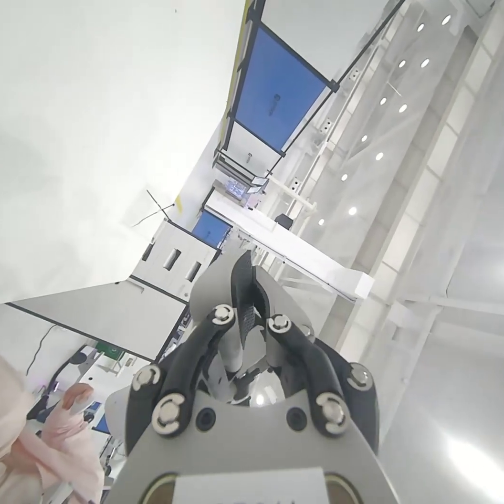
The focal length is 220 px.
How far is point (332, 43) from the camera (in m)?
1.739
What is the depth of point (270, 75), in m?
2.282
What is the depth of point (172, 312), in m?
1.049
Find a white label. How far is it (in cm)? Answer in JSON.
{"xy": [294, 485], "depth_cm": 5.2}
